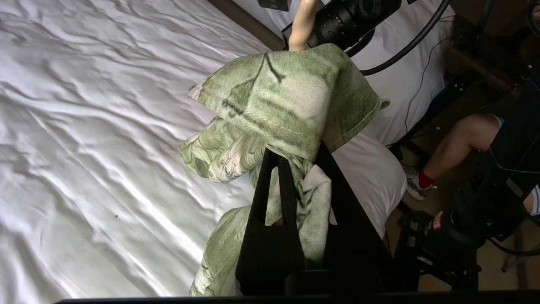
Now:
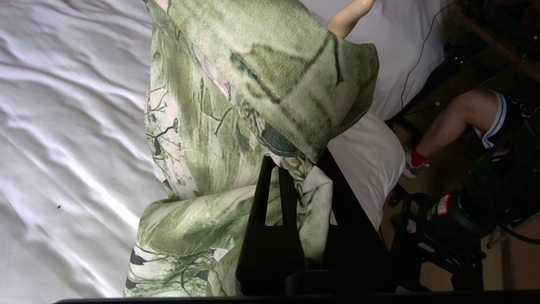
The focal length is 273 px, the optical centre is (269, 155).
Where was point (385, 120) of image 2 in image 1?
[390, 144]
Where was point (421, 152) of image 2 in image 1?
[428, 174]
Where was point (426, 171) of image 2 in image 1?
[435, 193]
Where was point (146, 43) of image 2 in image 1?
[180, 83]
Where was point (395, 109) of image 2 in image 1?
[400, 133]
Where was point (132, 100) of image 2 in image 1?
[169, 130]
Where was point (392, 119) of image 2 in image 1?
[397, 142]
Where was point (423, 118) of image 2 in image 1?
[430, 140]
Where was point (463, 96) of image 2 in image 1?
[465, 120]
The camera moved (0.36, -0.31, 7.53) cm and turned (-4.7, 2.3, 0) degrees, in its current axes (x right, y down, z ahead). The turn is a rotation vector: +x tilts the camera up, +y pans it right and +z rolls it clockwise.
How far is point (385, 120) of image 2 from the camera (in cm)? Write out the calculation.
In image 1: (390, 144)
Lens distortion: small
Corrected for the turn = (390, 144) rotated by (4.7, -2.3, 0) degrees = (378, 122)
Disparity in x = 378 − 385 = -7 px, too small to triangulate
Depth ≈ 120.4 cm
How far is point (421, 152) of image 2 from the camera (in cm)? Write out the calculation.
In image 1: (428, 174)
Lens distortion: small
Corrected for the turn = (428, 174) rotated by (4.7, -2.3, 0) degrees = (413, 151)
Disparity in x = 413 − 421 = -8 px, too small to triangulate
Depth ≈ 131.1 cm
